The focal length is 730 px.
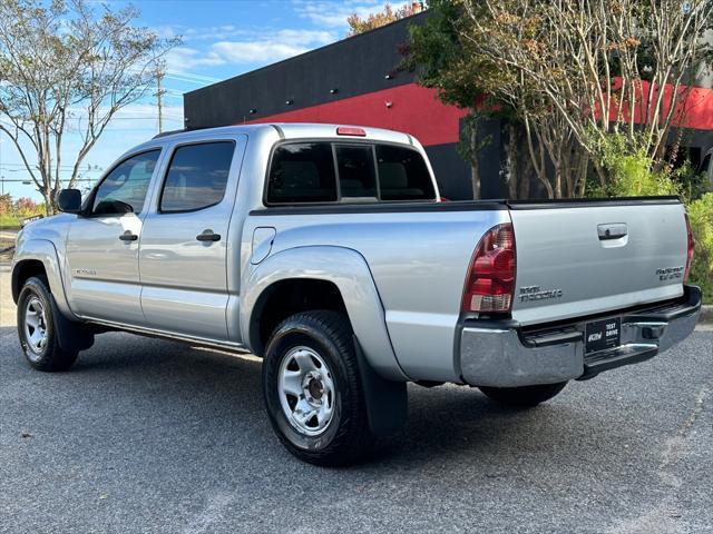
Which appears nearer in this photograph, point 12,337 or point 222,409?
point 222,409

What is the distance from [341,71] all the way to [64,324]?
1749cm

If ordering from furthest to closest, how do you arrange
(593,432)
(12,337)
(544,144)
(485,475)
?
(544,144), (12,337), (593,432), (485,475)

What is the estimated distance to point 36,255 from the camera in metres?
6.47

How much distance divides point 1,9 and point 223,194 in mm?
17440

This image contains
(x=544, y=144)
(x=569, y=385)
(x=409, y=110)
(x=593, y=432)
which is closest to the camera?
(x=593, y=432)

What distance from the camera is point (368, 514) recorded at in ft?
11.5

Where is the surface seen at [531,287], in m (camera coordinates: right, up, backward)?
(0.83, -0.10, -3.48)

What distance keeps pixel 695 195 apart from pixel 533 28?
4490 millimetres

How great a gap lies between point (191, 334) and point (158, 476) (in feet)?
3.98

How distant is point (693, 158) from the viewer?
19.5m

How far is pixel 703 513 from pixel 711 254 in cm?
667

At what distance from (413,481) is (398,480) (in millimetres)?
85

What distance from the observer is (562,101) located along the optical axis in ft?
39.8

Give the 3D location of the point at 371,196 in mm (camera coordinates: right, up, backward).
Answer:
(111, 522, -5406)

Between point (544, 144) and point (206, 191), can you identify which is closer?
point (206, 191)

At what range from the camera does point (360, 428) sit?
3.93 meters

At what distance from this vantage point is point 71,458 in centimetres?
432

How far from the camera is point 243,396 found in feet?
18.8

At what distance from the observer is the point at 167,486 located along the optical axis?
3.88m

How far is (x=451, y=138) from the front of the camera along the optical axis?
60.1ft

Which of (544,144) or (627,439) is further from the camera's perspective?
(544,144)

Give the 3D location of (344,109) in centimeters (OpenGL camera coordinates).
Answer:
(-36, 482, -2241)
